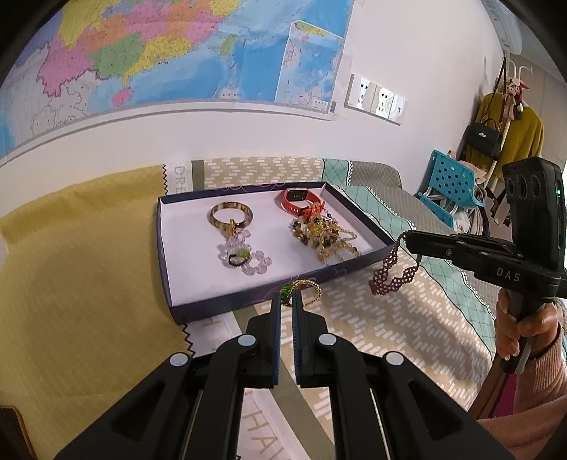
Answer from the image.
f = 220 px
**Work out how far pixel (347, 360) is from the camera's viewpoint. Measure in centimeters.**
about 6.6 cm

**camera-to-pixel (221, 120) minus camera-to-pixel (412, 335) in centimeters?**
about 12.2 cm

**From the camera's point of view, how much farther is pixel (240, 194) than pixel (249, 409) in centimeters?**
about 19.8 cm

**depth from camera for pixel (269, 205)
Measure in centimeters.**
about 34.8 cm

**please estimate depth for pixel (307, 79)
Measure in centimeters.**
about 34.1 cm

